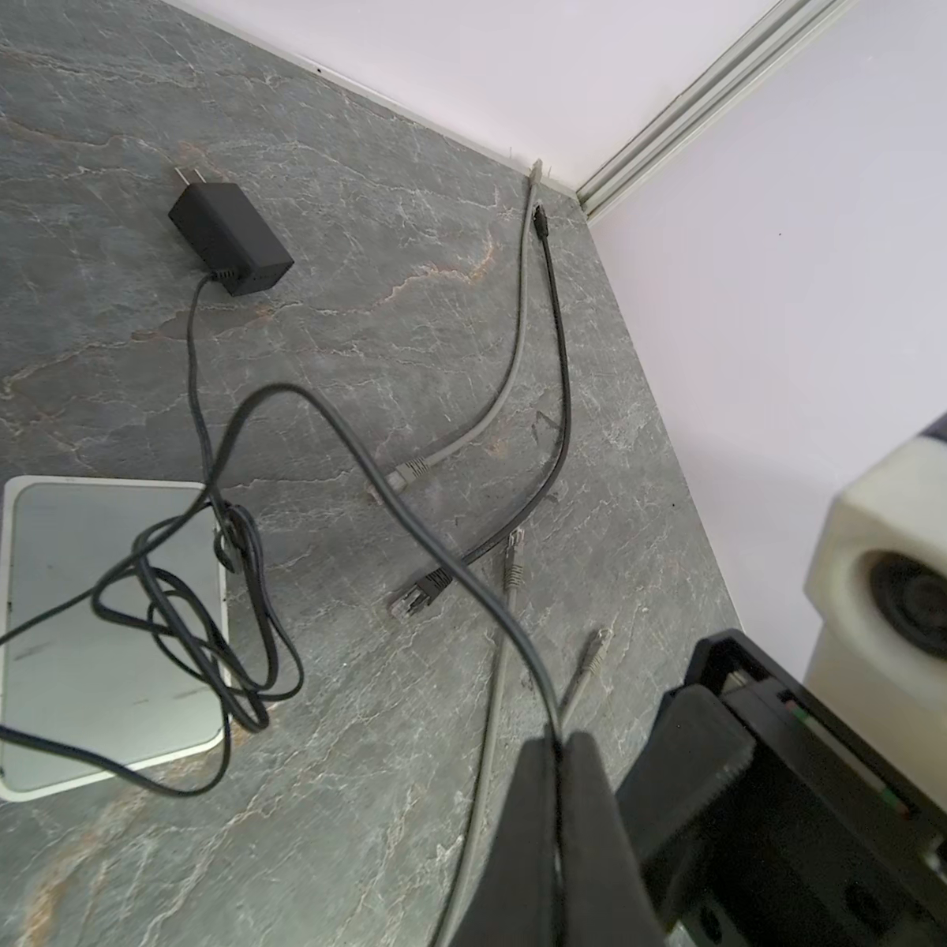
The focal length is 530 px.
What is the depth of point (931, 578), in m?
0.079
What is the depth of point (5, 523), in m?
0.204
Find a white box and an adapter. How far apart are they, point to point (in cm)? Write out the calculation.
White box: at (50, 681), depth ≈ 19.0 cm
Adapter: at (230, 237), depth ≈ 28.5 cm
Difference across the image ≈ 18.6 cm
Depth difference = 28.5 - 19.0 = 9.5 cm
Straight-line distance = sqrt(difference across the image^2 + depth difference^2) = sqrt(18.6^2 + 9.5^2) = 20.9 cm
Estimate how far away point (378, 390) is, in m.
0.357
